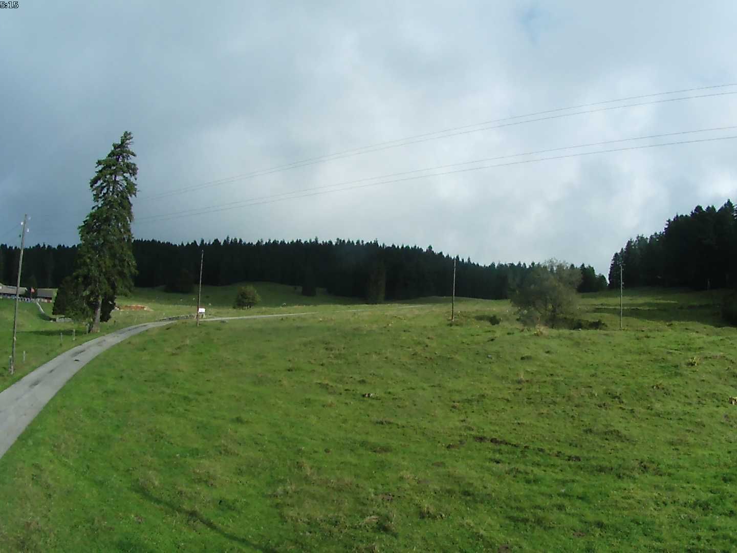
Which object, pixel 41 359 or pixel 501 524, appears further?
pixel 41 359

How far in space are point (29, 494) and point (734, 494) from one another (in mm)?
27819

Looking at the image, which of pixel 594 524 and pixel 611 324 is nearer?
pixel 594 524

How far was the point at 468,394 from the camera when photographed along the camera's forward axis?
128 feet

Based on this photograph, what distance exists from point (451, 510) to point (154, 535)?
36.3 ft

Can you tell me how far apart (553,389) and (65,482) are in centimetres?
2848

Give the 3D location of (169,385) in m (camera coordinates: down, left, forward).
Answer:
(7.99, 14.57, 43.20)

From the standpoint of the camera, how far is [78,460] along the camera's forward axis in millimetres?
28371

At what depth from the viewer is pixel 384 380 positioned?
4302cm

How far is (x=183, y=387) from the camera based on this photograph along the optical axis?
4242 cm

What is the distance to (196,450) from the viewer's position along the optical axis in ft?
99.2

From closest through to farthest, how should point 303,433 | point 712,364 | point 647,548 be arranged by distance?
1. point 647,548
2. point 303,433
3. point 712,364

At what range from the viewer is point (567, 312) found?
77.0m

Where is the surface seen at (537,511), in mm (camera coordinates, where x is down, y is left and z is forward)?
(9089, -6543, 22126)

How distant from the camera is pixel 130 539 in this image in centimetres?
2062

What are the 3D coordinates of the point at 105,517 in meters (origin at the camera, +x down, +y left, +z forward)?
(9.10, 9.89, 22.29)

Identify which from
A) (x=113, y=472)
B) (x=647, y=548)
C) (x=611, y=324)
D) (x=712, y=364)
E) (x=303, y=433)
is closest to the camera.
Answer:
(x=647, y=548)

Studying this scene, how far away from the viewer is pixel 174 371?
156 ft

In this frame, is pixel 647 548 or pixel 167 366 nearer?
pixel 647 548

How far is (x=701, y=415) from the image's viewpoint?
107 feet

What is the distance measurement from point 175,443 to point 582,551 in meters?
21.1

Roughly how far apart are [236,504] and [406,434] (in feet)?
36.6

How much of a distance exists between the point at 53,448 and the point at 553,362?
33915 millimetres
